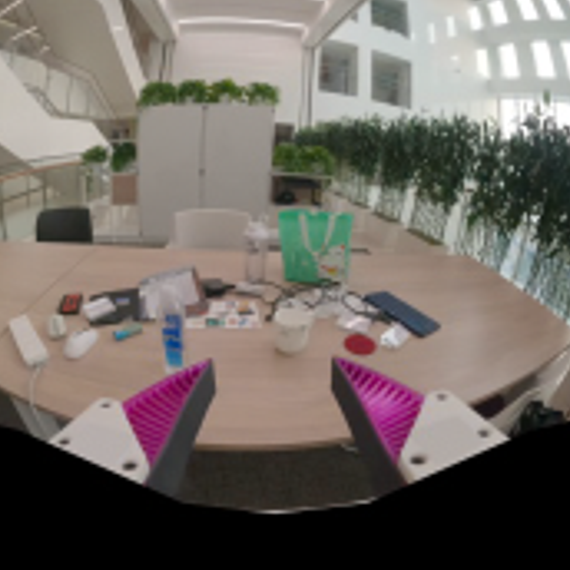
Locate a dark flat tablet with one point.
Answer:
[402,313]

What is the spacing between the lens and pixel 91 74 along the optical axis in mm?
3718

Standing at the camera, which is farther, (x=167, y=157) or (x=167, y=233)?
(x=167, y=233)

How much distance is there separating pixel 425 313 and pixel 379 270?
0.397m

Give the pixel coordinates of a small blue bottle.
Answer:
[177,339]

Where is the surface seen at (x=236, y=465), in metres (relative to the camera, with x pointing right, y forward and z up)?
(-0.265, 1.421, -1.062)

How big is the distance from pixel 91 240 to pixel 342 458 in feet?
6.826

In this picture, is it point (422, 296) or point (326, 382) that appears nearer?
point (326, 382)

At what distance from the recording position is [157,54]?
5635 mm

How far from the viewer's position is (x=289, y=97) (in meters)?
6.954

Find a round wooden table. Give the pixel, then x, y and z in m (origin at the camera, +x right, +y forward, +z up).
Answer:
(468, 306), at (0.724, 0.974, -0.107)

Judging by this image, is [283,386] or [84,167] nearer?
[283,386]

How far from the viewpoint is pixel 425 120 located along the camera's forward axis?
8.994 feet

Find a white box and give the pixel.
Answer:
(31,339)

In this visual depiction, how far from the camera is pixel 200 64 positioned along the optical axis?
19.927ft

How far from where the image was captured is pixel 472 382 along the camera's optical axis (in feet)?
1.941

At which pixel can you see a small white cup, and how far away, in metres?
(289, 326), 0.660 metres

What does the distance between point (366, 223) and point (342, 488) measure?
3240 mm

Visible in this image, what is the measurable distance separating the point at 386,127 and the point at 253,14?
5860 mm

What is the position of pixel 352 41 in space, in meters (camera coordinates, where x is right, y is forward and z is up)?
(1.872, 5.371, 6.254)

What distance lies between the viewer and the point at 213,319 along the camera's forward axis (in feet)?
2.668

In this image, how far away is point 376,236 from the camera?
3.576 meters

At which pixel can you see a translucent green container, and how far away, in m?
(309, 243), 1.020 m
